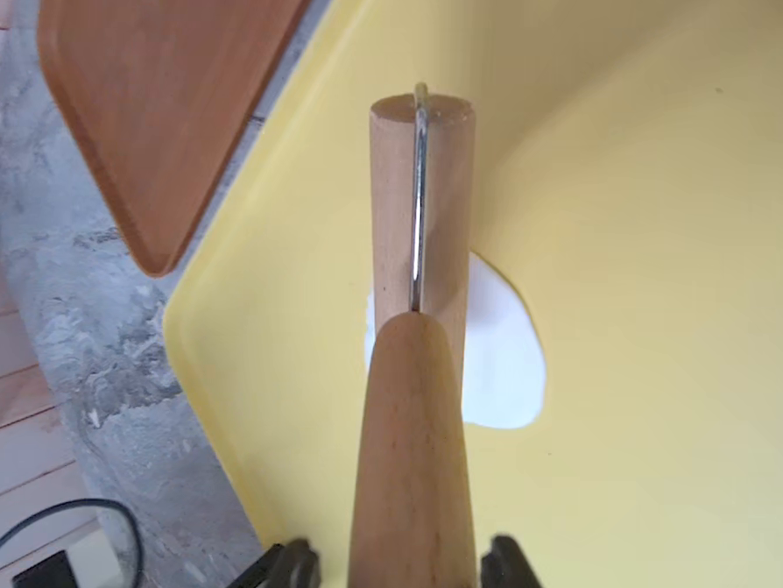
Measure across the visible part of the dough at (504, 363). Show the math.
Physical span ≈ 5.8 cm
Endpoints: (501, 427), (509, 285)
Span in the image = √((509 − 501)² + (427 − 285)²) = 142 px
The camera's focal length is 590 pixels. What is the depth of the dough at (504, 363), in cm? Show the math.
Distance = focal length × physical span ÷ span in the image = 590 × 5.8 ÷ 142 = 24.1 cm
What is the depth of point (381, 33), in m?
0.25
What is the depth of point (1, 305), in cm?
71.9
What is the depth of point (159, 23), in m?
0.36
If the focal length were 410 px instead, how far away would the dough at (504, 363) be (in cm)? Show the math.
Distance = focal length × physical span ÷ span in the image = 410 × 5.8 ÷ 142 = 16.7 cm
